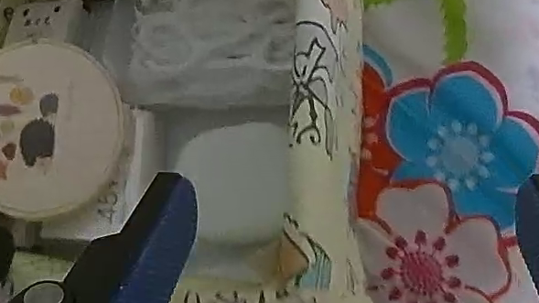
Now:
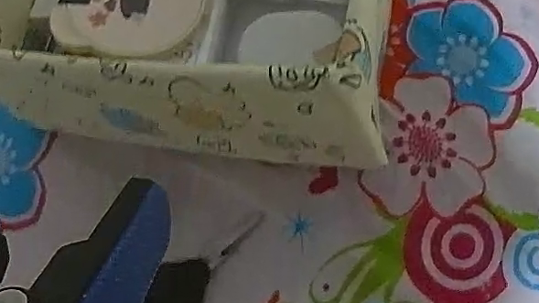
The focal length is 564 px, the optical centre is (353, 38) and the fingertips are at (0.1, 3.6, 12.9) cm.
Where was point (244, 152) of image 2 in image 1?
out of view
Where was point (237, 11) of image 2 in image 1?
[168, 129]
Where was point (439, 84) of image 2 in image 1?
[433, 193]
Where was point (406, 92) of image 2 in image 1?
[392, 208]
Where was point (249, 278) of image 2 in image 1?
out of view
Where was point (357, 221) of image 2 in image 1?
out of view
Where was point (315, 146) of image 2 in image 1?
out of view
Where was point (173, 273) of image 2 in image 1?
out of view
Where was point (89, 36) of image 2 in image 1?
out of view
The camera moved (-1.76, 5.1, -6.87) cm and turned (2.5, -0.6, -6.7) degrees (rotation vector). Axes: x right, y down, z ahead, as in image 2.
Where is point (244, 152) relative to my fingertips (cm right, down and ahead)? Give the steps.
Match in image 1: out of view, so can't triangulate
Estimated depth ≈ 24.7 cm
Right of the camera ≈ -4.9 cm
Down from the camera ≈ 5.1 cm
From the fingertips = (right, down, depth) - fingertips = (-4.9, 5.1, 24.7) - (0.1, 3.6, 12.9) = (-5.0, 1.5, 11.8) cm
Between the fingers? no
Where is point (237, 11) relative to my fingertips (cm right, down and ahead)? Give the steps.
Match in image 1: (168, 129)
Lens distortion: small
Without the rotation = (168, 129) rotated by (-2.5, 0.6, 6.7) degrees = (162, 132)
Disparity in y = 132 - 11 = 121 px
Pixels from centre = 132 - 38 = 94 px
Depth = (focal length * move down - pixels from centre * move ahead) / disparity = (564 * 5.1 - 94 * (-6.87)) / 121 = (2876.4 - (-645.78)) / 121 = 3522.18 / 121 = 29.1 cm
Right of the camera = (x - centre x) * depth / focal length = (237 - 353) * 29.1 / 564 = -6.0 cm
Down from the camera = (y - centre y) * depth / focal length = (11 - 38) * 29.1 / 564 = -1.4 cm
From the fingertips = (right, down, depth) - fingertips = (-6.0, -1.4, 29.1) - (0.1, 3.6, 12.9) = (-6.1, -5.0, 16.2) cm
Between the fingers? no
